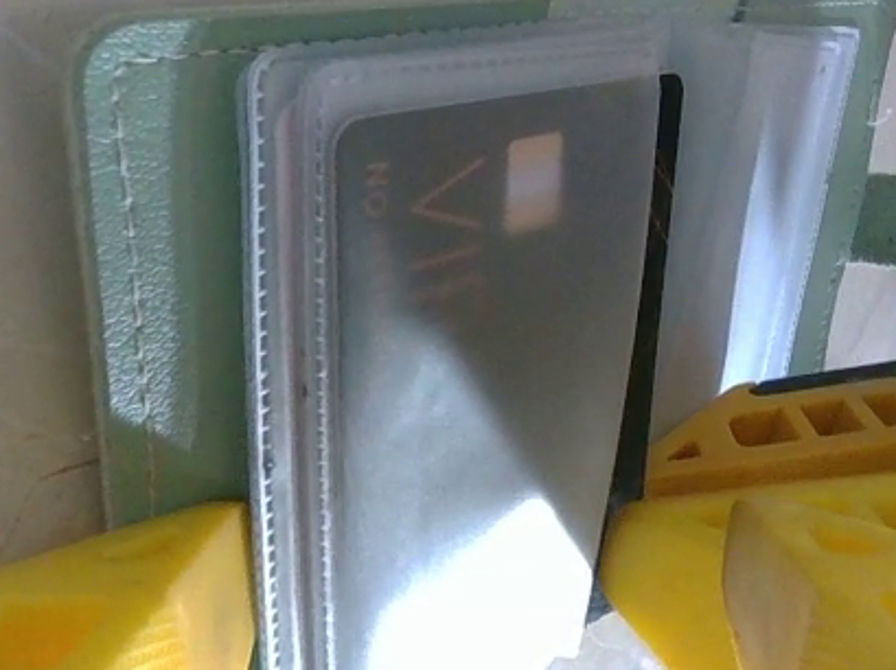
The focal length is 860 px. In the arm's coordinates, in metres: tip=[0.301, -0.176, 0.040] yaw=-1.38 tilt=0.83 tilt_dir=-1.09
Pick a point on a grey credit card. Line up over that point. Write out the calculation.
Grey credit card: pixel (474, 283)
Going straight down, the gripper lands at: (426, 512)
Error right in the image: about 0.006 m
Error up in the image: about 0.026 m
Image right, in the arm's axes = (cos(yaw), sin(yaw)) = (cos(-1.38), sin(-1.38)) = (0.190, -0.982)
Image up, in the arm's axes = (-sin(yaw), cos(yaw)) = (0.982, 0.190)
Move = error right * image right + error up * image up = 0.006 * (0.190, -0.982) + 0.026 * (0.982, 0.190) = (0.027, -0.001) m
Target = tip + move = (0.301, -0.176) + (0.027, -0.001) = (0.328, -0.177) m
Distance to move = sqrt(0.027^2 + (-0.001)^2) = 0.027 m
Lined up to begin with (within 0.02 m)? 0.027 >= 0.02, so no
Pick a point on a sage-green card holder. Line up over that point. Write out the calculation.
Sage-green card holder: pixel (158, 263)
Going straight down, the gripper lands at: (426, 512)
Error right in the image: about -0.025 m
Error up in the image: about 0.033 m
Image right, in the arm's axes = (cos(yaw), sin(yaw)) = (cos(-1.38), sin(-1.38)) = (0.190, -0.982)
Image up, in the arm's axes = (-sin(yaw), cos(yaw)) = (0.982, 0.190)
Move = error right * image right + error up * image up = -0.025 * (0.190, -0.982) + 0.033 * (0.982, 0.190) = (0.028, 0.031) m
Target = tip + move = (0.301, -0.176) + (0.028, 0.031) = (0.329, -0.145) m
Distance to move = sqrt(0.028^2 + 0.031^2) = 0.042 m
Lined up to begin with (within 0.02 m)? 0.042 >= 0.02, so no
